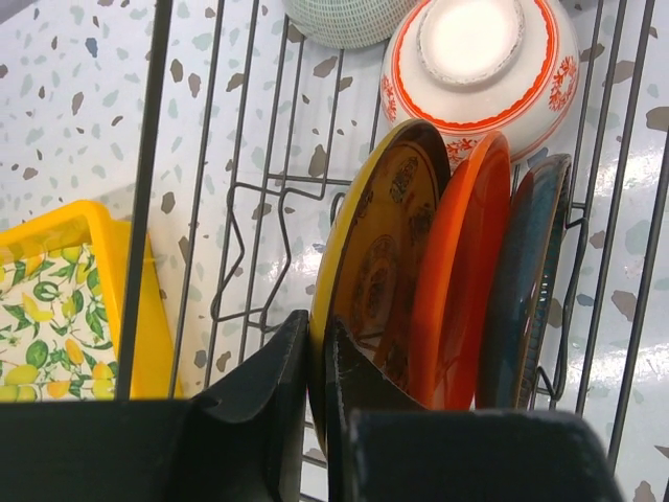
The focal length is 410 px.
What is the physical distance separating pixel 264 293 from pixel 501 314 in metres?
0.210

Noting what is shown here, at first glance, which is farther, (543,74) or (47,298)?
(47,298)

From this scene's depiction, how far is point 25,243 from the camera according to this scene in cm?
33.0

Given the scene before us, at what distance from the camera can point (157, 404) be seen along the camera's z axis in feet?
0.137

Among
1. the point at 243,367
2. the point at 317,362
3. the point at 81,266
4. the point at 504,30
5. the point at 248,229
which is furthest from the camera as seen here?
the point at 81,266

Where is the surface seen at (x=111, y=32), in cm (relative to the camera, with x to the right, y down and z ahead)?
(-21.0, -20.2, 36.7)

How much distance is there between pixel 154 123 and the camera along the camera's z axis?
0.217 m

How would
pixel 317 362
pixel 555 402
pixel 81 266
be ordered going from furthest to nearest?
pixel 81 266
pixel 555 402
pixel 317 362

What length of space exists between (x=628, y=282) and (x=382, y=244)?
0.548 ft

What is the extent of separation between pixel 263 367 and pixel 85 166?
37.7 cm

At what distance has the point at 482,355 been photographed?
150 millimetres

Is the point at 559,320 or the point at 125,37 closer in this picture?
the point at 559,320

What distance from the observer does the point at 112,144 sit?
36.7 centimetres

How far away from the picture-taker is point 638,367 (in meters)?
0.239

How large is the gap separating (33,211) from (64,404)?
46.6 cm

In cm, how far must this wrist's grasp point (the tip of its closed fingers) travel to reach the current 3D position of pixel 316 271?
15.7

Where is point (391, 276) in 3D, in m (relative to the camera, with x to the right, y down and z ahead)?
(0.024, 0.010, 0.192)

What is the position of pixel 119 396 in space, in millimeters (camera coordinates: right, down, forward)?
(-120, 77, 218)

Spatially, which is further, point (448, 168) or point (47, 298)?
point (47, 298)

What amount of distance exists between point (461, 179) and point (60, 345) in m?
0.375

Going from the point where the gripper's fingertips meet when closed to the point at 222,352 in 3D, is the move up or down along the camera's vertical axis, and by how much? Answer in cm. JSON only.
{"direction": "down", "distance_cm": 5.6}

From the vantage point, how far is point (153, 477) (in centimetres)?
3.9

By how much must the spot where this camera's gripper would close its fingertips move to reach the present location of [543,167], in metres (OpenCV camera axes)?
(0.089, -0.059, 0.013)

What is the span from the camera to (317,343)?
114 millimetres

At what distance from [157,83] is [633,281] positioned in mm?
293

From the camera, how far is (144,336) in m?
0.315

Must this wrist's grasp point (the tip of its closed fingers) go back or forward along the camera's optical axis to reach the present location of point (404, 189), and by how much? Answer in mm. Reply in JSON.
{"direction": "forward", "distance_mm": 36}
